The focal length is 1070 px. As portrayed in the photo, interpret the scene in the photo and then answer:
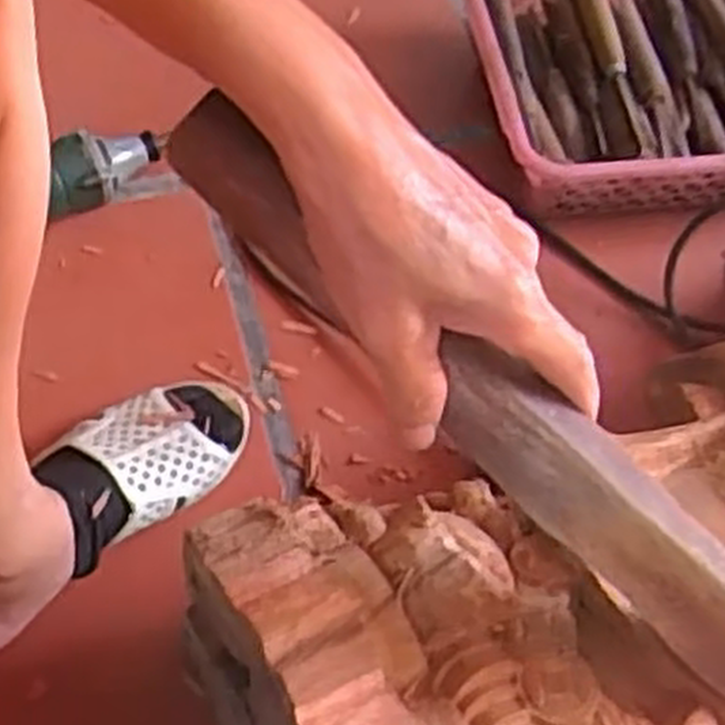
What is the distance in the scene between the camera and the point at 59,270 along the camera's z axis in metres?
0.789

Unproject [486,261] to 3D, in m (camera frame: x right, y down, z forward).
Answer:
(0.040, -0.033, 0.354)

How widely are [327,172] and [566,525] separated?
173 millimetres

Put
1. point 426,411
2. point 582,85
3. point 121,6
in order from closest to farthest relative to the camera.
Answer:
point 121,6 → point 426,411 → point 582,85

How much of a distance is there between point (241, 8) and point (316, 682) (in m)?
0.260

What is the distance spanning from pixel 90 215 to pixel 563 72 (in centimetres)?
38.7

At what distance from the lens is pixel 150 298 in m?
0.785

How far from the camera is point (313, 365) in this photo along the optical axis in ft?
2.528

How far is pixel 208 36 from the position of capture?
0.325 m

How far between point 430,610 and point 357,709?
0.215ft

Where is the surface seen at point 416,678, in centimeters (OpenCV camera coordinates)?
(2.3, 13.7, 45.9)

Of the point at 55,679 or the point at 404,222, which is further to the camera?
the point at 55,679

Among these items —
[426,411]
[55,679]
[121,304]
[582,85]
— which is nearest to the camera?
[426,411]

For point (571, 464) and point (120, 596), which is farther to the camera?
point (120, 596)

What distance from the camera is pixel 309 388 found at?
763 mm

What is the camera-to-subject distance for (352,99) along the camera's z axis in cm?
33.8

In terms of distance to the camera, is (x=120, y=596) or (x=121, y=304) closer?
(x=120, y=596)

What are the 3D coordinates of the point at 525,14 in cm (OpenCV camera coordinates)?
(13.3, -28.6, 90.6)

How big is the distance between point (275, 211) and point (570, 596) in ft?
0.764

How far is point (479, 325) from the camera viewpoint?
14.21 inches

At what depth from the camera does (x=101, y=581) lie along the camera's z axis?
65.7cm

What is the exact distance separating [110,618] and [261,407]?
0.596 ft

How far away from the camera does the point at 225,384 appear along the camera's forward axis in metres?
0.747
